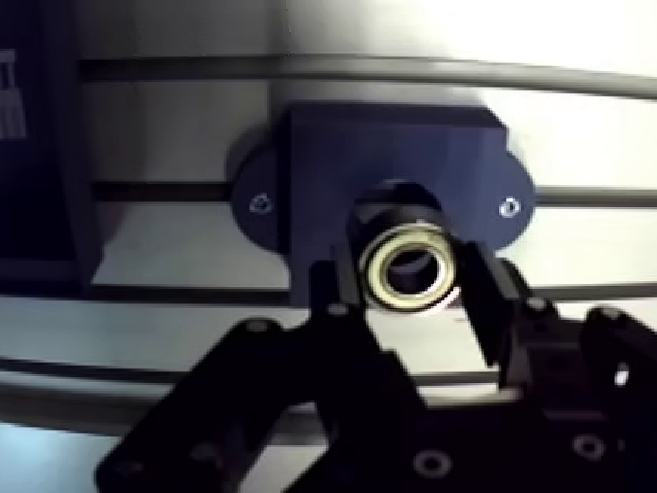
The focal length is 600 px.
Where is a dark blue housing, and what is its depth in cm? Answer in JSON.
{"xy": [320, 159], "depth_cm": 19.9}
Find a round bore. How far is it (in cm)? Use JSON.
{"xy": [394, 201], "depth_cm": 18.9}
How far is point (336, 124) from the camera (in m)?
0.194
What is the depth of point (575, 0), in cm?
19.6
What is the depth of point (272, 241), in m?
0.229
